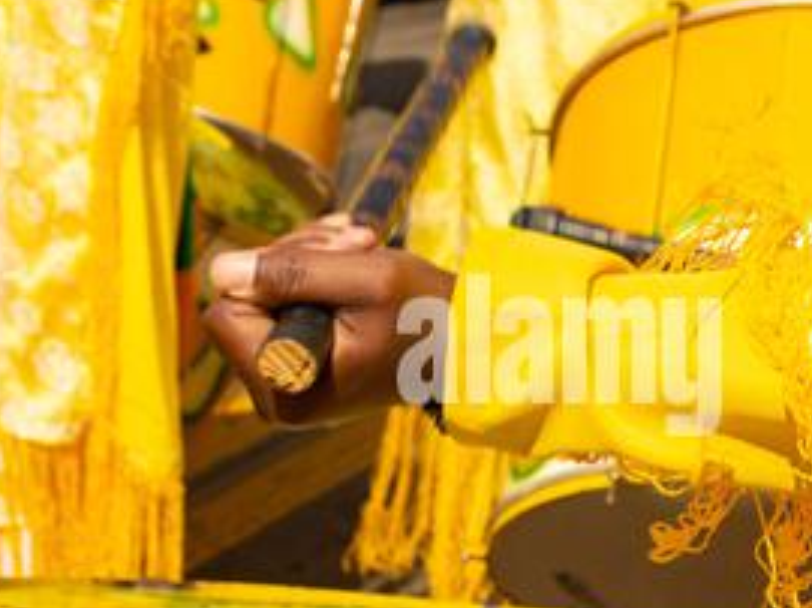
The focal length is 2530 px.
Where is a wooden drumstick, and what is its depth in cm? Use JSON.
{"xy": [377, 206], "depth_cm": 127.8}
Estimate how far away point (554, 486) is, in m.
1.35
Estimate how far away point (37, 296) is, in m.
1.56
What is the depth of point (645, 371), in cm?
88.1
